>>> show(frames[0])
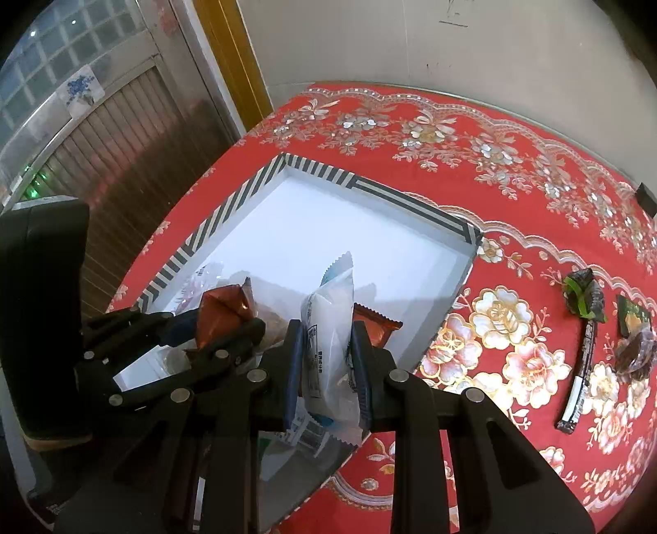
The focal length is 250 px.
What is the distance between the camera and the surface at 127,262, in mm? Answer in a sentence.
Relative to the camera, the surface at 127,262 sits at a depth of 433mm.
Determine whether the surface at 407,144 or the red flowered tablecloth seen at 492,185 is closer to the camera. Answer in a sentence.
Of the surface at 407,144 and the red flowered tablecloth seen at 492,185, the one in front from the camera's view is the red flowered tablecloth seen at 492,185.
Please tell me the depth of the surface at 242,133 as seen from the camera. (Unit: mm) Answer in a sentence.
The surface at 242,133 is at a depth of 579mm.
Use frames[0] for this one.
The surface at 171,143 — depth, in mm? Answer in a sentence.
The surface at 171,143 is at a depth of 432mm.
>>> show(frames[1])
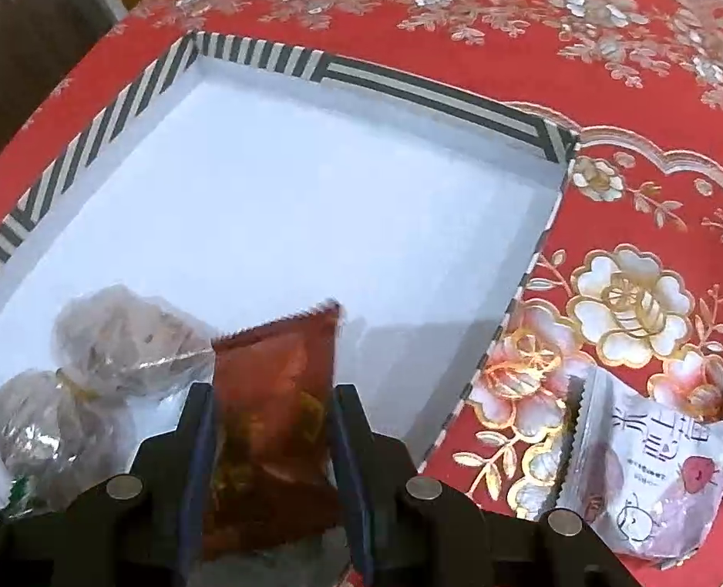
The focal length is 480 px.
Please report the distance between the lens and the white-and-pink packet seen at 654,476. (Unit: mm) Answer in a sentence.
The scene depth at the white-and-pink packet seen at 654,476 is 132mm.
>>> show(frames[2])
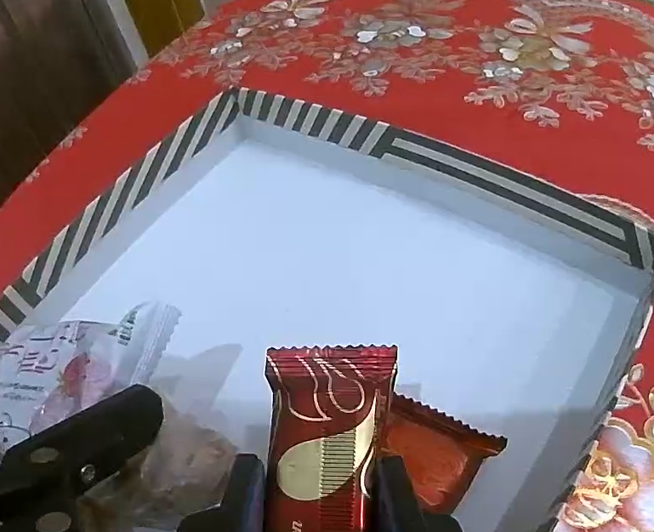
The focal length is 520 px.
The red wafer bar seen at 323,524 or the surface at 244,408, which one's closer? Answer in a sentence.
Between the red wafer bar seen at 323,524 and the surface at 244,408, the nearer to the camera turns out to be the red wafer bar seen at 323,524.
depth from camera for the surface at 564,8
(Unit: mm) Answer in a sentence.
Measured from the camera, the surface at 564,8 is 366mm away.
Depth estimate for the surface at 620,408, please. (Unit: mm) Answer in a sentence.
The surface at 620,408 has a depth from the camera of 167mm.
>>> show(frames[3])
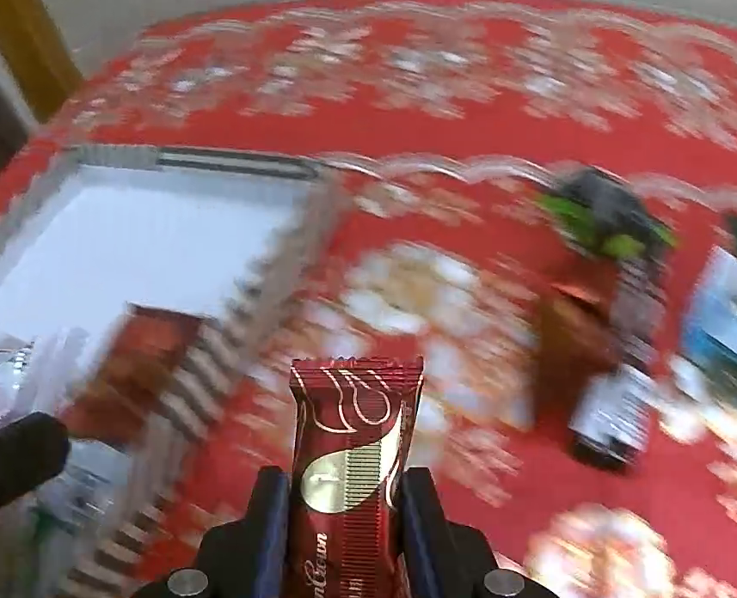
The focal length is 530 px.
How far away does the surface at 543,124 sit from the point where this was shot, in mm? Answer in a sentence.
Relative to the camera, the surface at 543,124 sits at a depth of 322mm.
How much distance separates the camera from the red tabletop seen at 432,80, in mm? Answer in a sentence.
Seen from the camera, the red tabletop seen at 432,80 lies at a depth of 371mm.
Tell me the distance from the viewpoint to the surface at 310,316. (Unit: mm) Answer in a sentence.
The camera is separated from the surface at 310,316 by 249mm.
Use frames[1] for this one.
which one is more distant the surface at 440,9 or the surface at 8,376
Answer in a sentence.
Of the two, the surface at 440,9 and the surface at 8,376, the farther is the surface at 440,9.
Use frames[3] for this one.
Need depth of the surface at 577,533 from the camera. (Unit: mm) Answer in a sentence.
The distance between the camera and the surface at 577,533 comes out to 170mm.
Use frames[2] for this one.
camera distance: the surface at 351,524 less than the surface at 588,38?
Yes
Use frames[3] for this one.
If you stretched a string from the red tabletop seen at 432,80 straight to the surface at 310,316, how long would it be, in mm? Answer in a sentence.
distance from the red tabletop seen at 432,80 to the surface at 310,316 is roughly 225mm
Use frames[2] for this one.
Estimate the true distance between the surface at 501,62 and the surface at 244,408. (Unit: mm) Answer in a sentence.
A string stretched from the surface at 501,62 to the surface at 244,408 would measure 268mm.
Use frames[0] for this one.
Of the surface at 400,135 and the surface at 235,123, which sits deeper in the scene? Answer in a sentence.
Looking at the surface at 400,135 and the surface at 235,123, the one further back is the surface at 235,123.
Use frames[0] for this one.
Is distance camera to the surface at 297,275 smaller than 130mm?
No
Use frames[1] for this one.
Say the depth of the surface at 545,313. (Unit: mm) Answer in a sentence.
The surface at 545,313 is at a depth of 182mm.
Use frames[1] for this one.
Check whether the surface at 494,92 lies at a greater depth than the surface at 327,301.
Yes
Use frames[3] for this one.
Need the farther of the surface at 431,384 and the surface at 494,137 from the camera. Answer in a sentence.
Of the surface at 431,384 and the surface at 494,137, the one farther from the camera is the surface at 494,137.
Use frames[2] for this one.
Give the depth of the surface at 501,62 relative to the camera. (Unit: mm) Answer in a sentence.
Along the camera's viewing axis, the surface at 501,62 is 314mm out.
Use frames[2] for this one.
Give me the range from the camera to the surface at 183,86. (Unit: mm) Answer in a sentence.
Seen from the camera, the surface at 183,86 lies at a depth of 352mm.
